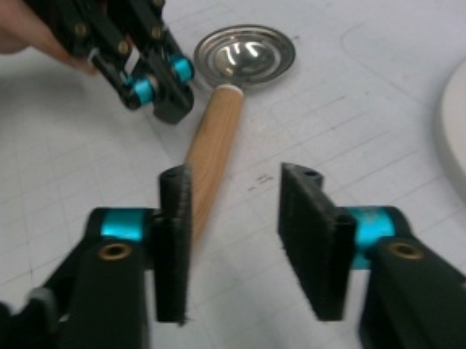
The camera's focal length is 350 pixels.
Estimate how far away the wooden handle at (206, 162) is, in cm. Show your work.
True span ≈ 2.2 cm
Endpoints: (186, 157), (223, 168)
Span in pixels = √((223 - 186)² + (168 - 157)²) = 39 px
Depth = focal length × true span / span in pixels = 350 × 2.2 / 39 = 19.7 cm
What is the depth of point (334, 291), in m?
0.07
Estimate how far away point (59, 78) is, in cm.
30.4
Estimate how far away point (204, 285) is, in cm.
16.5
